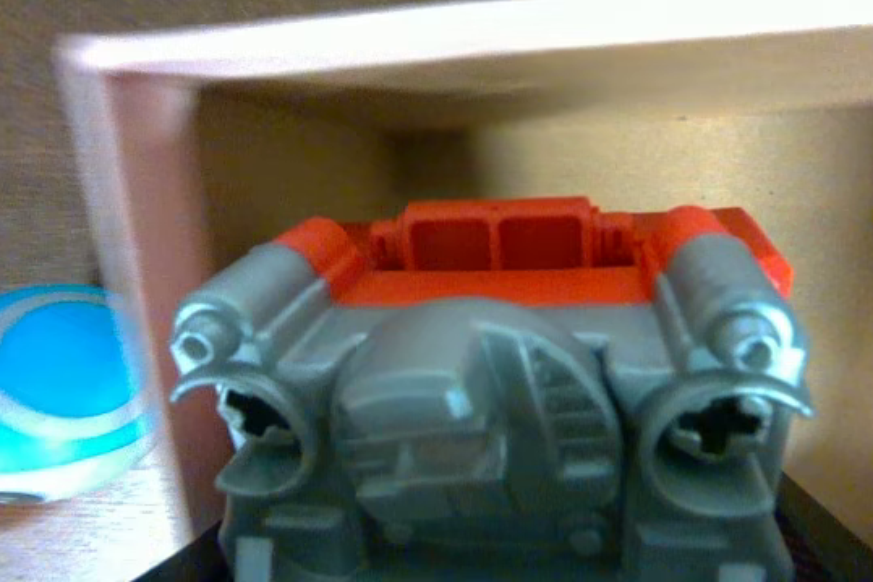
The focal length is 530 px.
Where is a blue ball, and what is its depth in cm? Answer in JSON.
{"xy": [70, 414], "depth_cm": 13.4}
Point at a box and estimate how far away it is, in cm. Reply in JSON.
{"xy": [833, 114], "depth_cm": 14.3}
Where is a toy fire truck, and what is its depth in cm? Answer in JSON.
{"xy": [502, 370], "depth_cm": 5.6}
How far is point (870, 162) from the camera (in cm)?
14.5
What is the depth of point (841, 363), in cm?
15.6
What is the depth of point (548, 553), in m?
0.065
